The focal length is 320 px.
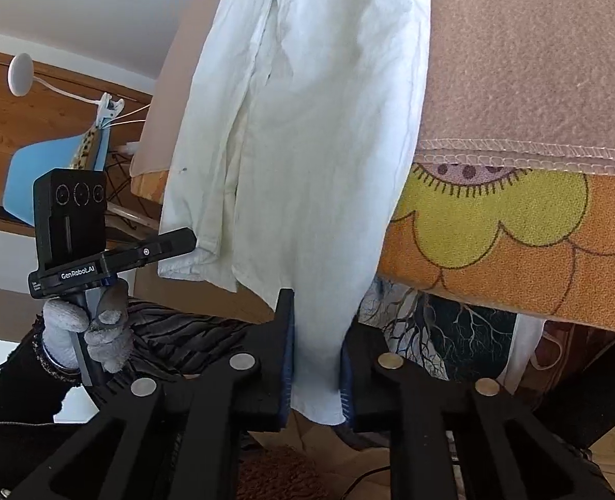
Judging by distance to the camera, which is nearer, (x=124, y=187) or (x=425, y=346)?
(x=425, y=346)

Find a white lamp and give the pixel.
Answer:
[23,73]

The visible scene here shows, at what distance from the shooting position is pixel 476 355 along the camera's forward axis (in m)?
0.342

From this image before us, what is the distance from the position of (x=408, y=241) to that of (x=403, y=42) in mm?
71

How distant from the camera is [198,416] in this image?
2.23 inches

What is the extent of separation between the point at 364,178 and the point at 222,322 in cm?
45.0

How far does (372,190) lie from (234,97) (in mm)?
143

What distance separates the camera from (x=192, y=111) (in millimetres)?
228

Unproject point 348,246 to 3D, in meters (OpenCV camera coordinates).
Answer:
(0.013, -0.001, 0.098)

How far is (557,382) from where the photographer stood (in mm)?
286

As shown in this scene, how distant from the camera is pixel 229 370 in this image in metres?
0.072

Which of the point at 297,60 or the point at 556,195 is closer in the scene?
the point at 556,195

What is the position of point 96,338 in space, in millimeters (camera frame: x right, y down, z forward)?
(-193, 86, 240)

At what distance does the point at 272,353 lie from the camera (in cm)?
8.2

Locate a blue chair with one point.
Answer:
[21,179]

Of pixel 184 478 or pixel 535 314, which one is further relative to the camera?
pixel 535 314

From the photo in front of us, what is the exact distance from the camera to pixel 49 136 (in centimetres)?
105.6

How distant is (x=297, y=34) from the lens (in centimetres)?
14.6

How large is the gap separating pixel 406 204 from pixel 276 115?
0.085m
